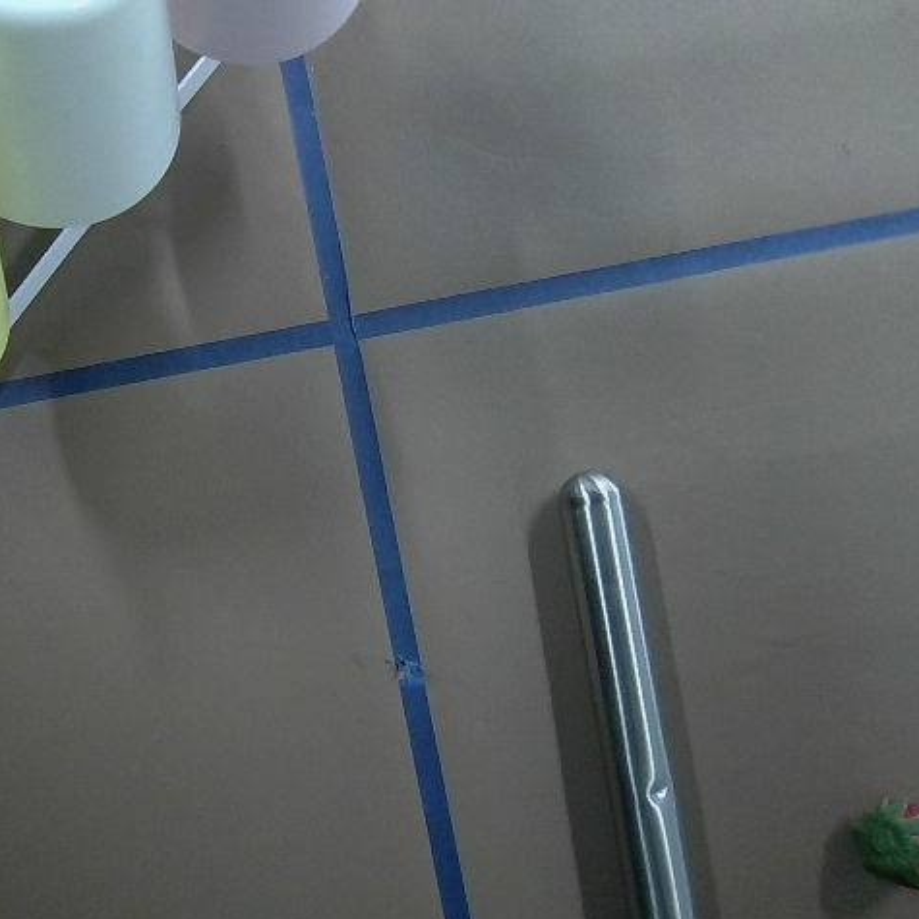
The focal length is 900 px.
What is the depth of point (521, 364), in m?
0.346
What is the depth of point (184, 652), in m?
0.345
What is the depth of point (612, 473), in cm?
34.7
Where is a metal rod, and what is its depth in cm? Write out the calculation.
Position in the image: (604, 575)
Edge pixels: (605, 706), (657, 697)
Apparent size = √((657 − 605)² + (706 − 697)²) = 53 px
True size ≈ 1.9 cm
Distance = focal length × true size ÷ apparent size = 900 × 1.9 ÷ 53 = 32.3 cm
